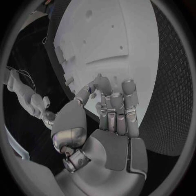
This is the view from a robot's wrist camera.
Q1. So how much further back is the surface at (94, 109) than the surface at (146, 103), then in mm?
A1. 183 millimeters

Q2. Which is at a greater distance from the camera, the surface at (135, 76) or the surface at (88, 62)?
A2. The surface at (88, 62)

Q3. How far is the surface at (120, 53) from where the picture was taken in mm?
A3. 79 millimeters

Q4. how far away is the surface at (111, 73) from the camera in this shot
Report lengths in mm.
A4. 108 millimeters

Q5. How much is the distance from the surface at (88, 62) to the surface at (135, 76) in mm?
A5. 114 millimeters

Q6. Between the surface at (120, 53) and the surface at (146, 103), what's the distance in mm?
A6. 103 millimeters

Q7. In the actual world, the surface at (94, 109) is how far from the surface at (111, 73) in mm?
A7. 202 millimeters

